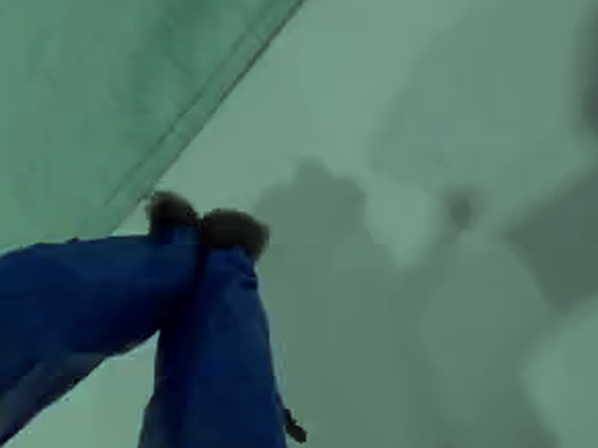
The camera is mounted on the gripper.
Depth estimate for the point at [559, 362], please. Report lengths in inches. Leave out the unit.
6.2
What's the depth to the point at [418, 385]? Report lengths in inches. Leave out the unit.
6.6
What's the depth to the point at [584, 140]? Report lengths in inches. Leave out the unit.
6.2
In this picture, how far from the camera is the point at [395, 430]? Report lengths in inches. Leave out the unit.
6.7
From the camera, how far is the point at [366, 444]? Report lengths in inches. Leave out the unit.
6.8
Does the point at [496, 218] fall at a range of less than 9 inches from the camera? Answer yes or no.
Yes
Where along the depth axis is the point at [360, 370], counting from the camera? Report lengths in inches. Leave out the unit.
6.8
